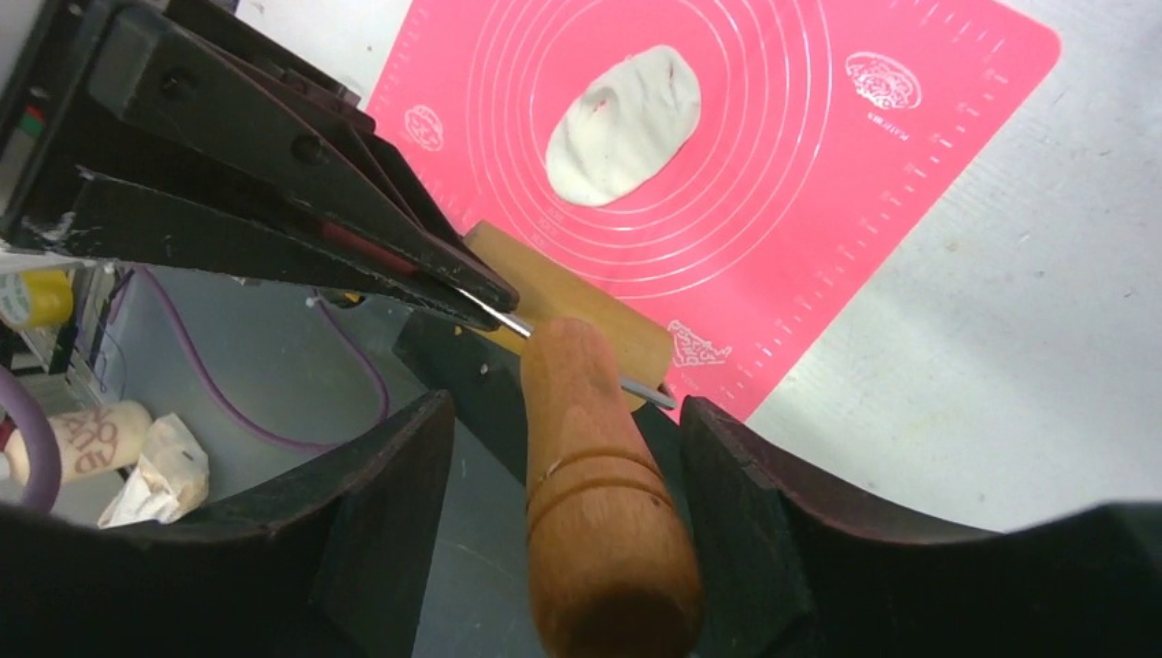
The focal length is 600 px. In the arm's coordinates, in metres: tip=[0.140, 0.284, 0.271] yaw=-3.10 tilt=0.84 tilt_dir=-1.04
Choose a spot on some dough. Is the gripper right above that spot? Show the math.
Dough: pixel (622, 129)
Going straight down, the gripper lands at: (564, 400)
Error right in the image ~ -0.097 m, after correcting for the viewing angle (in raw pixels, the point is right of the landing spot)
Error up in the image ~ 0.112 m
Image right, in the arm's axes = (cos(yaw), sin(yaw)) = (cos(-3.10), sin(-3.10)) = (-0.999, -0.042)
Image up, in the arm's axes = (-sin(yaw), cos(yaw)) = (0.042, -0.999)
Move = error right * image right + error up * image up = -0.097 * (-0.999, -0.042) + 0.112 * (0.042, -0.999) = (0.102, -0.108) m
Target = tip + move = (0.140, 0.284) + (0.102, -0.108) = (0.242, 0.176) m
Distance to move = sqrt(0.102**2 + (-0.108)**2) = 0.149 m
Lined up (within 0.02 m)? 0.149 >= 0.02, so no
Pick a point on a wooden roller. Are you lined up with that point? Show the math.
Wooden roller: pixel (558, 295)
Going straight down, the gripper lands at: (564, 400)
Error right in the image ~ -0.040 m
Error up in the image ~ 0.019 m
Image right, in the arm's axes = (cos(yaw), sin(yaw)) = (cos(-3.10), sin(-3.10)) = (-0.999, -0.042)
Image up, in the arm's axes = (-sin(yaw), cos(yaw)) = (0.042, -0.999)
Move = error right * image right + error up * image up = -0.040 * (-0.999, -0.042) + 0.019 * (0.042, -0.999) = (0.041, -0.017) m
Target = tip + move = (0.140, 0.284) + (0.041, -0.017) = (0.181, 0.267) m
Distance to move = sqrt(0.041**2 + (-0.017)**2) = 0.044 m
Lined up (within 0.02 m)? 0.044 >= 0.02, so no
